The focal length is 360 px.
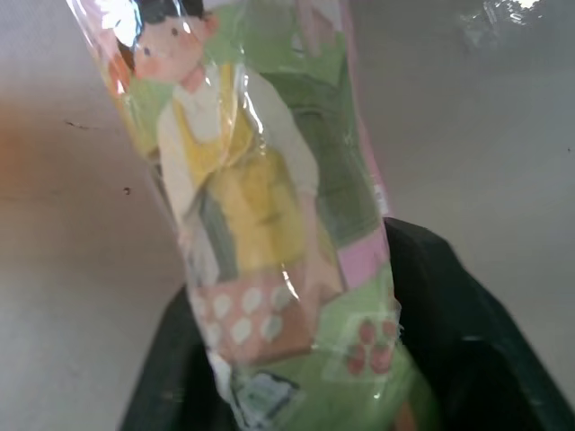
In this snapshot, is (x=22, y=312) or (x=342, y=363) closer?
(x=342, y=363)

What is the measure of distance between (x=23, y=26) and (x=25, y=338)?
0.297ft

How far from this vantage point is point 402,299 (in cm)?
6.9

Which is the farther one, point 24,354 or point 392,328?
point 24,354

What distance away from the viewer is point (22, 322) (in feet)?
0.328

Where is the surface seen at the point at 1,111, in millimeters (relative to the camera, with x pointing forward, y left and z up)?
(103, 84, 31)

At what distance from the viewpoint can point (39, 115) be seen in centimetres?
10.4

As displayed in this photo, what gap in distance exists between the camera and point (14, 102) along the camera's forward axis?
103 millimetres

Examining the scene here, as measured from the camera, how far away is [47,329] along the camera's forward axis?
0.329 feet

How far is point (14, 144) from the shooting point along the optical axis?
0.103 m

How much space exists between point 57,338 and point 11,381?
1.7cm

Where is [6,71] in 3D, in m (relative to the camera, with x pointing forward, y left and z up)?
(0.103, 0.082, 0.043)

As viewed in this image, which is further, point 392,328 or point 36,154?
point 36,154

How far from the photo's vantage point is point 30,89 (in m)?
0.104

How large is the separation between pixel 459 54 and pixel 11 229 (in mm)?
154

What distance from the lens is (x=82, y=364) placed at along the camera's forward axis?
100 millimetres

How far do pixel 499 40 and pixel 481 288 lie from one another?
0.107 m

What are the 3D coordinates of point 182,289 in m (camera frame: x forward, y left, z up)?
(0.074, 0.022, -0.015)

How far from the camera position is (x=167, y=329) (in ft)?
0.217

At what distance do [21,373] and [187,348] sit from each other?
72 mm
